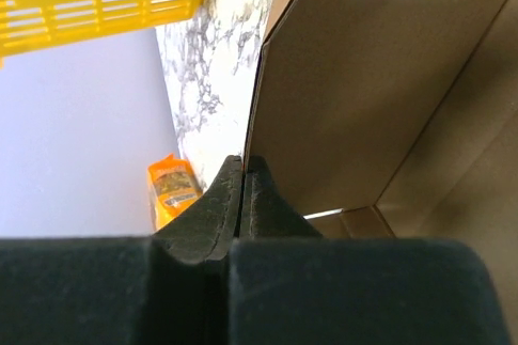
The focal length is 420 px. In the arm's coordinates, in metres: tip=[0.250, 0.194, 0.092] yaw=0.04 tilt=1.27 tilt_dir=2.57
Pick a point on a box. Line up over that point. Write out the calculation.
Box: pixel (420, 114)
Spot straight below the gripper: (433, 136)
Offset right in the image ≈ -0.005 m
Offset up in the image ≈ 0.009 m
Image right, in the arm's axes = (cos(yaw), sin(yaw)) = (cos(0.04), sin(0.04)) = (0.999, 0.040)
Image up, in the arm's axes = (-sin(yaw), cos(yaw)) = (-0.040, 0.999)
Move = offset right × image right + offset up × image up = -0.005 × (0.999, 0.040) + 0.009 × (-0.040, 0.999) = (-0.005, 0.009) m
New position = tip + move = (0.250, 0.194) + (-0.005, 0.009) = (0.245, 0.203) m
Distance to move = √((-0.005)² + 0.009²) = 0.010 m
Lined up to begin with (within 0.02 m)? 0.010 < 0.02, so yes
